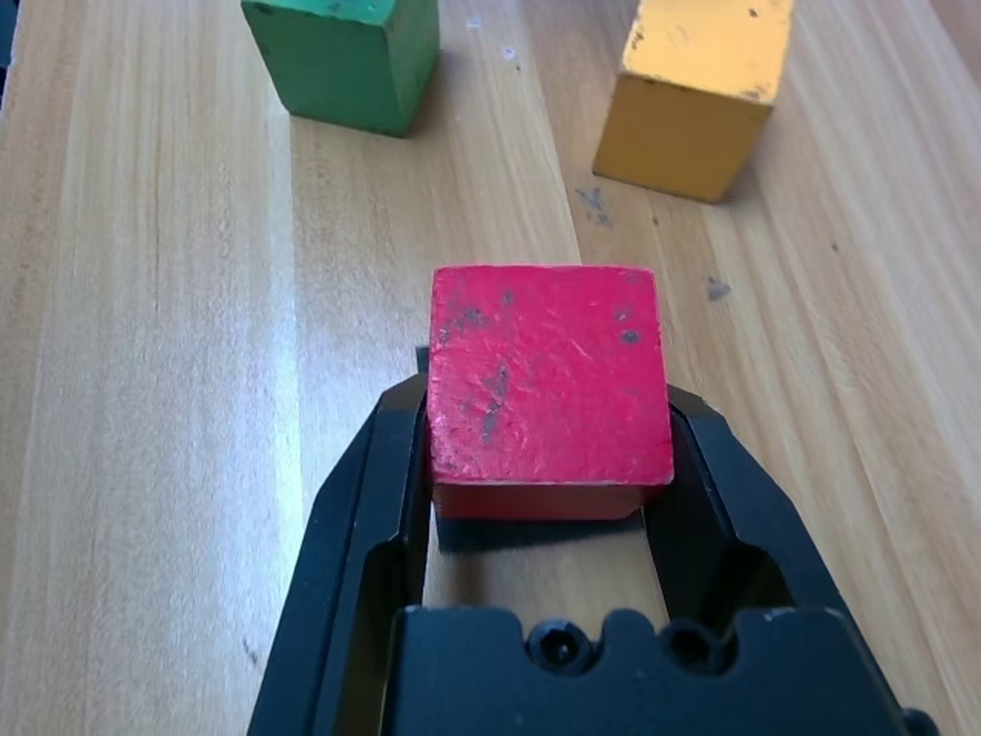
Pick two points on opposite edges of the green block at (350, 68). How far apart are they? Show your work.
Actual span ~ 5.0 cm
Edges: (267, 68), (431, 68)
Span in the image = 431 - 267 = 164 px
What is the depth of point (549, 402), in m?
0.103
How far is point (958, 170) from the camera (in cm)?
18.3
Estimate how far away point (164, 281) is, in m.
0.171
